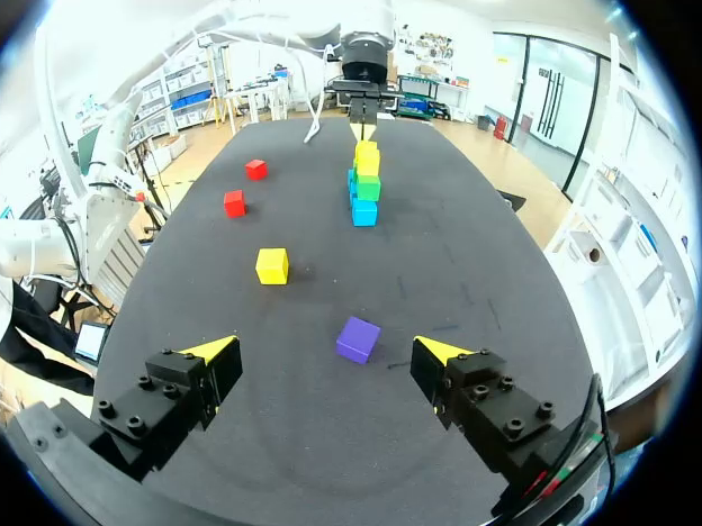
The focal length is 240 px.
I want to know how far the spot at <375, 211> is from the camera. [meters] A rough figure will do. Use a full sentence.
Measured from the camera, the spot at <375, 211> is 0.32 m away.

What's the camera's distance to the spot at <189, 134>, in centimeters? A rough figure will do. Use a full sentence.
Looking through the camera, the spot at <189, 134> is about 290 cm away.

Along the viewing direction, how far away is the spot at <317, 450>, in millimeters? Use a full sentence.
In camera coordinates, the spot at <317, 450> has a depth of 152 mm.

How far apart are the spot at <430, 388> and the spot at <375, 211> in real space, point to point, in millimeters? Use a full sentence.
A string stretched from the spot at <430, 388> to the spot at <375, 211> would measure 265 mm.

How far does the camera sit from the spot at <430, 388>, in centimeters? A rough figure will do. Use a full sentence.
The camera is separated from the spot at <430, 388> by 8 cm.

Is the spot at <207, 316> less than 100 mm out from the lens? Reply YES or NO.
NO

